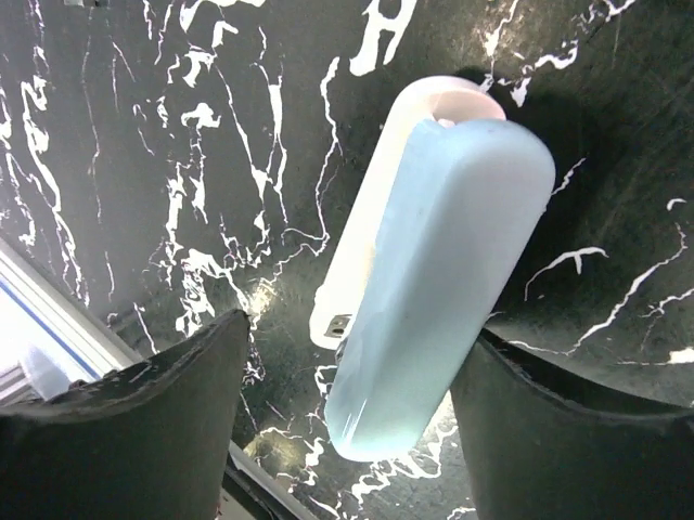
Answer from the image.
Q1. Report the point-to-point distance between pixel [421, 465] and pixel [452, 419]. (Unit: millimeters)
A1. 42 millimetres.

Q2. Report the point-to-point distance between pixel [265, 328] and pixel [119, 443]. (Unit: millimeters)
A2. 152 millimetres.

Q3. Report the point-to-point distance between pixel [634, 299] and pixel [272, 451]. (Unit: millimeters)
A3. 239 millimetres.

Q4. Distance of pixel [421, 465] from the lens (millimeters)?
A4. 201 millimetres.

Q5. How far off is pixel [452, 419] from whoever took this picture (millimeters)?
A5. 175 millimetres.

